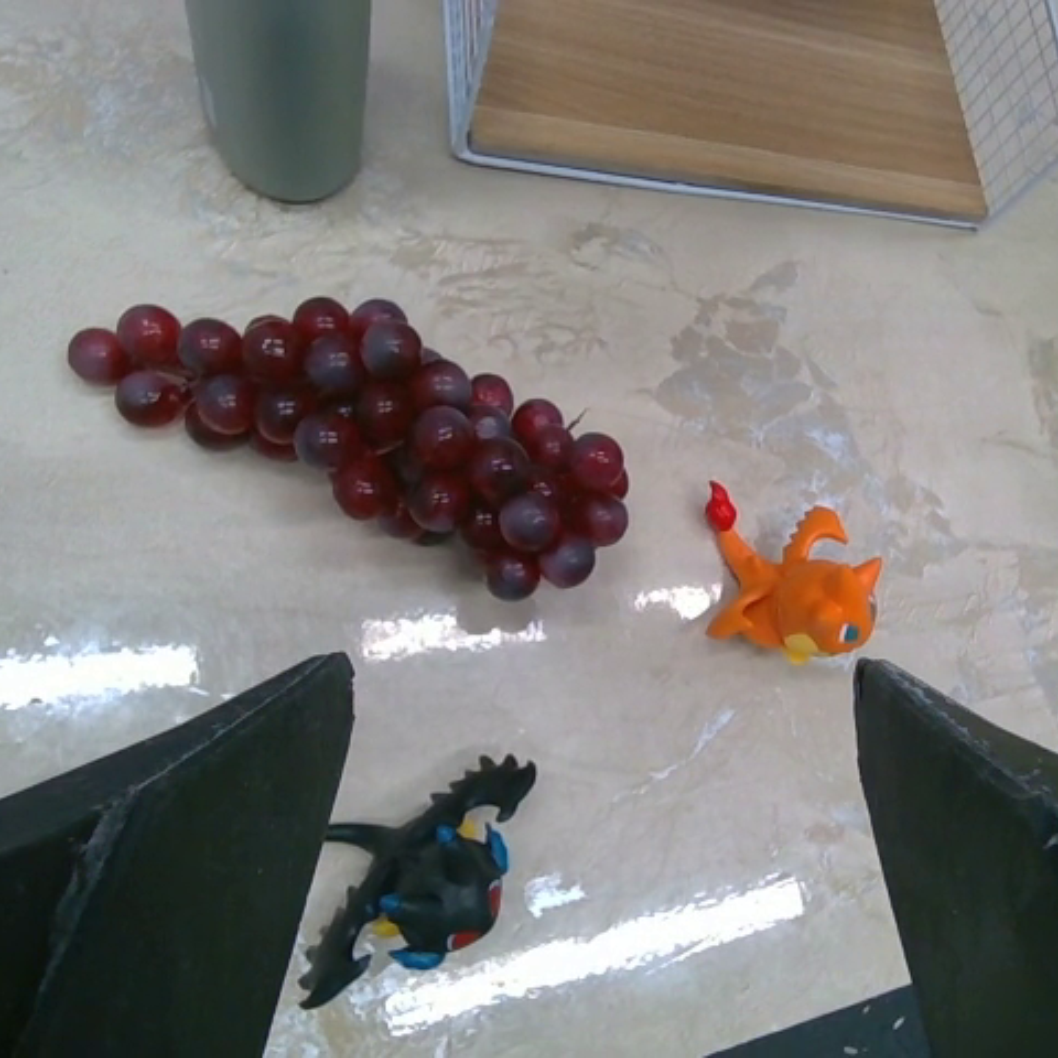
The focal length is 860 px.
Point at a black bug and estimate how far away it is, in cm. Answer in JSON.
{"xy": [426, 882], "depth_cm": 25.5}
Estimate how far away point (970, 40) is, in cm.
50.8
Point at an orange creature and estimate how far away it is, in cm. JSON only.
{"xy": [790, 598], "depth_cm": 33.6}
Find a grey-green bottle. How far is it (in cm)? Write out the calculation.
Pixel: (283, 89)
Edge pixels: (201, 101), (364, 101)
Apparent size = 364 - 201 = 163 px
Actual size: about 5.9 cm
Depth = focal length * actual size / apparent size = 860 * 5.9 / 163 = 31.1 cm
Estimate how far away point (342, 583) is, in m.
0.321
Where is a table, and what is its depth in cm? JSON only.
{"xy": [1032, 439], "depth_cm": 46.3}
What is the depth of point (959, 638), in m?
0.411
